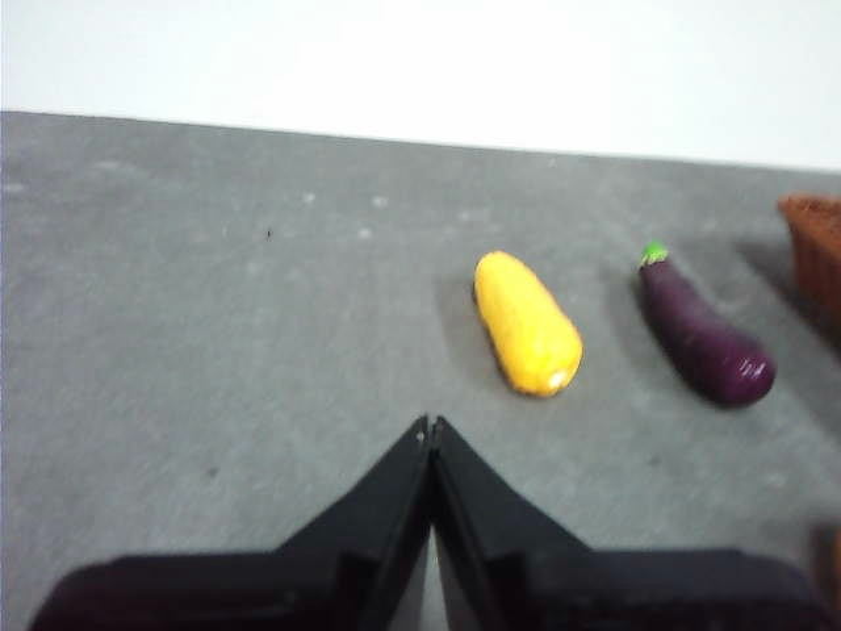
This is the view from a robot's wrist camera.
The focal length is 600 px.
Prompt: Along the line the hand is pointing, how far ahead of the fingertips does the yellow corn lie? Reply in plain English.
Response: Moving straight along its axis, the tool tip reaches the level of the yellow corn after 18.7 cm.

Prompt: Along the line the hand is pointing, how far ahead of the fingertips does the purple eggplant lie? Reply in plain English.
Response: Moving straight along its axis, the tool tip reaches the level of the purple eggplant after 19.9 cm.

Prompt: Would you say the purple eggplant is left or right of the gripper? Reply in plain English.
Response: To bring the tool in line with the purple eggplant, nudge it right.

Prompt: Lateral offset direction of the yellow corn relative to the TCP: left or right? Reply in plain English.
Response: In the photo, the yellow corn is found to the right of the gripper.

